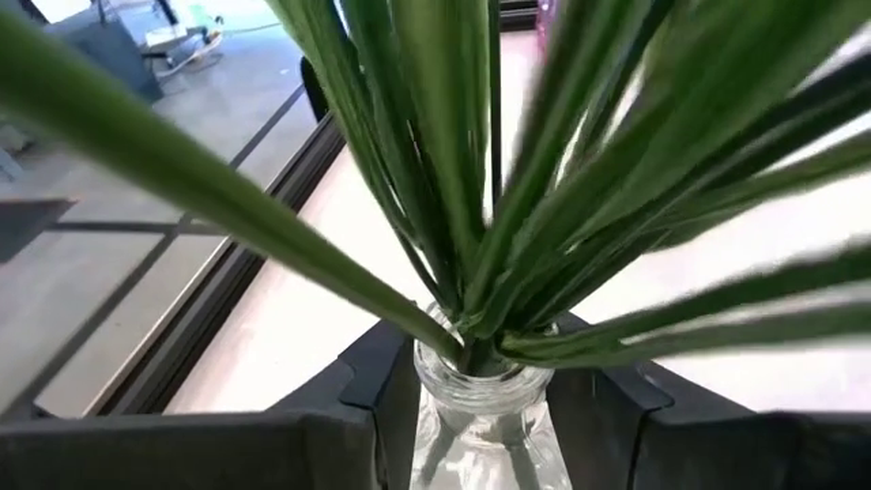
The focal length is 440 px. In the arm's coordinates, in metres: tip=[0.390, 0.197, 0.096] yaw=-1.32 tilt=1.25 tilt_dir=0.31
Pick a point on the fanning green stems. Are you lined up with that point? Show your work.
Fanning green stems: at (449, 162)
Where the gripper would land if lowered vertically: (506, 451)
Offset right in the picture ≈ 0.002 m
Offset up in the picture ≈ -0.013 m (measured in the arm's xy plane; from this camera angle, the point appears above the landing spot)
Picture right, in the arm's axes = (cos(yaw), sin(yaw)) = (cos(-1.32), sin(-1.32)) = (0.248, -0.969)
Picture up, in the arm's axes = (-sin(yaw), cos(yaw)) = (0.969, 0.248)
Move = offset right × picture right + offset up × picture up = 0.002 × (0.248, -0.969) + (-0.013) × (0.969, 0.248) = (-0.012, -0.005) m
Target = tip + move = (0.390, 0.197) + (-0.012, -0.005) = (0.378, 0.192) m
Length of the move = √((-0.012)² + (-0.005)²) = 0.013 m
Lined up (within 0.02 m)? 0.013 < 0.02, so yes
